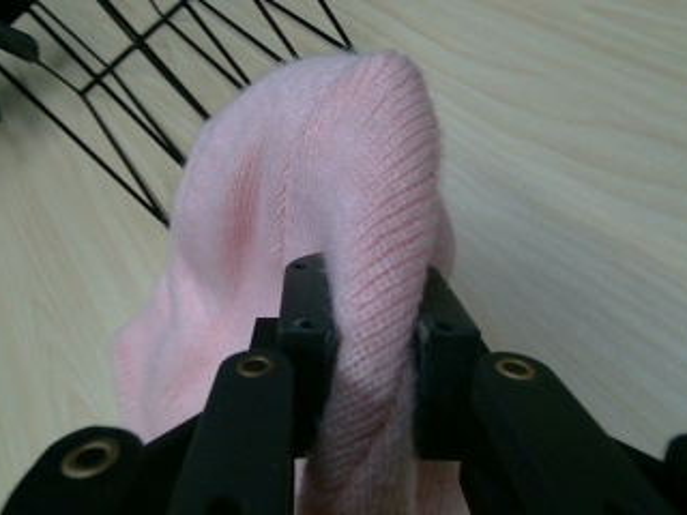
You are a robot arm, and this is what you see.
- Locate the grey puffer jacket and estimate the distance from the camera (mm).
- Not in view.
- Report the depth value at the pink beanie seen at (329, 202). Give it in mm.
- 90 mm.
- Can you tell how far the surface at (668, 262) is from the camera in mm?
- 197 mm.
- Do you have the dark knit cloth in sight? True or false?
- False.
